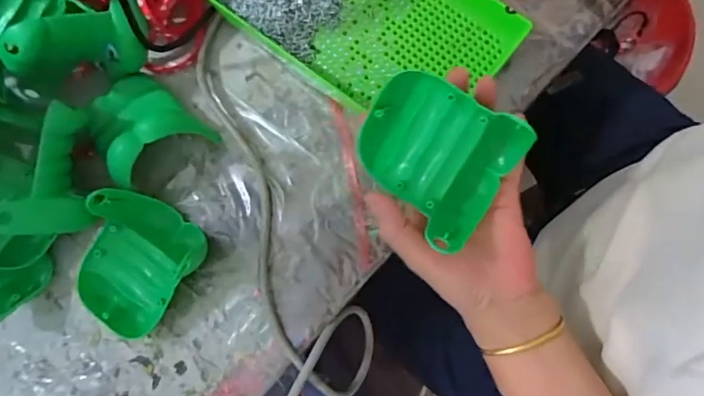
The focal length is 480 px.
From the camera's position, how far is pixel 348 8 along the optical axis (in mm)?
428

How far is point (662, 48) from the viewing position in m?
0.847

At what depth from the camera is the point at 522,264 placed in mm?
315

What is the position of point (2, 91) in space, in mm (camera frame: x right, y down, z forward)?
(-258, -79, 369)

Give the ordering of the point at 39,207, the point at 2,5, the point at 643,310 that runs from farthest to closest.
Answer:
the point at 2,5
the point at 39,207
the point at 643,310

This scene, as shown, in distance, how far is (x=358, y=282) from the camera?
40.2 cm

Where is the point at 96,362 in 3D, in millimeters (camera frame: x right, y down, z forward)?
(-201, 129, 396)

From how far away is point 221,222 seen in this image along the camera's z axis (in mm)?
408

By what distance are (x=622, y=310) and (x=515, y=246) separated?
78 millimetres

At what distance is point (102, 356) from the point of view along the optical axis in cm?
39.7

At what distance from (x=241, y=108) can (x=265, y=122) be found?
26 mm

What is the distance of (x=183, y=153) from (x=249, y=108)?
0.226 ft

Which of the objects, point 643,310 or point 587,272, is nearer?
point 643,310

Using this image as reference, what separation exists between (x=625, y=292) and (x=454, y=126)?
6.00 inches

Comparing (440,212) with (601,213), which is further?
(601,213)

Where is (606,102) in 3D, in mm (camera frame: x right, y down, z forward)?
(315, -118, 575)

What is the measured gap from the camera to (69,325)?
0.405m

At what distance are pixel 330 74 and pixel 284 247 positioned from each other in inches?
6.00

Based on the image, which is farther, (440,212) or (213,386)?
(213,386)

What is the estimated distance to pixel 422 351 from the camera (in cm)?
51.4

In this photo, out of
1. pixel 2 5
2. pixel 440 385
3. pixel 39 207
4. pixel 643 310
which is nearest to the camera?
pixel 643 310

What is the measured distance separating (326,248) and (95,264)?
181 mm

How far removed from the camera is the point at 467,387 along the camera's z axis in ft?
1.645
